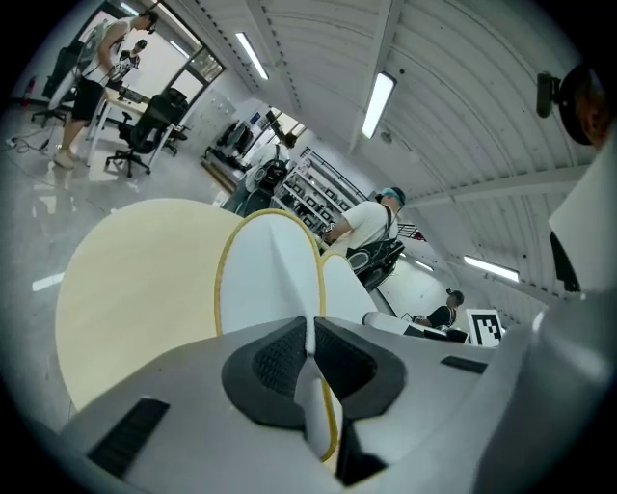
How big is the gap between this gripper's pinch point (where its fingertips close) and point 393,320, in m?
0.12

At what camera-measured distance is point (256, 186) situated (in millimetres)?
1469

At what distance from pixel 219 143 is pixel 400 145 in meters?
5.20

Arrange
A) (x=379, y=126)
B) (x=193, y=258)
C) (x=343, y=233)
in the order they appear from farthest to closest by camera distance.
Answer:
(x=379, y=126) > (x=343, y=233) > (x=193, y=258)

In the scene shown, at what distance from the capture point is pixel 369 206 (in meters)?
1.01

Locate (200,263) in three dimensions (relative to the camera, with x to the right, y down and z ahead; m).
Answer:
(-0.302, 0.046, 0.344)

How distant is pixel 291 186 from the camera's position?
3.37 meters

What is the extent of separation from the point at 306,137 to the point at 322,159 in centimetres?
184.9

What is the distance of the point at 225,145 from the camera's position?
3.94m

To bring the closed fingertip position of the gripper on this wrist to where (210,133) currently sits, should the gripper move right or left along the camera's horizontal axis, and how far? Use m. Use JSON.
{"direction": "left", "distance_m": 2.974}

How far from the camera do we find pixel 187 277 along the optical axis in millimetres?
285

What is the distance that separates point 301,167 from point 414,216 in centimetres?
314.9

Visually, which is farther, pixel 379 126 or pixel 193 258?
pixel 379 126

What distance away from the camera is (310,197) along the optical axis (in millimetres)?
3251

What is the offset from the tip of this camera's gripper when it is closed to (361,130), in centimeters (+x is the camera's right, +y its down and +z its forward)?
(98.6, -234.3, 223.6)

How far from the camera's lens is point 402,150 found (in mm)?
2113

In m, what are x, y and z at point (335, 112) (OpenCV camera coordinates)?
(0.548, -2.892, 2.458)

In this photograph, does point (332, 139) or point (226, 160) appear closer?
point (332, 139)

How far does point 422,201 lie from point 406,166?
0.82 metres

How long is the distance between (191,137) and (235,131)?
5.276 ft

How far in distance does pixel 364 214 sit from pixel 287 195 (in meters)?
2.84

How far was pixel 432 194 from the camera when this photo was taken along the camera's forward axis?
7.715ft

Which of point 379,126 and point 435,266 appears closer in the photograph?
point 379,126

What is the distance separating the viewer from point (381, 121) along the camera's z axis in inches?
72.06

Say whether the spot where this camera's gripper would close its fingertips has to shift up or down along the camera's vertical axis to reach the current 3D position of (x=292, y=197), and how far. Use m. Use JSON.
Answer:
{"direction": "up", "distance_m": 1.279}

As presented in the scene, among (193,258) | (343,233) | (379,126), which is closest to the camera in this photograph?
(193,258)

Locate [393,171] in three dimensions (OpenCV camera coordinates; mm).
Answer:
(1912, -1741, 2873)
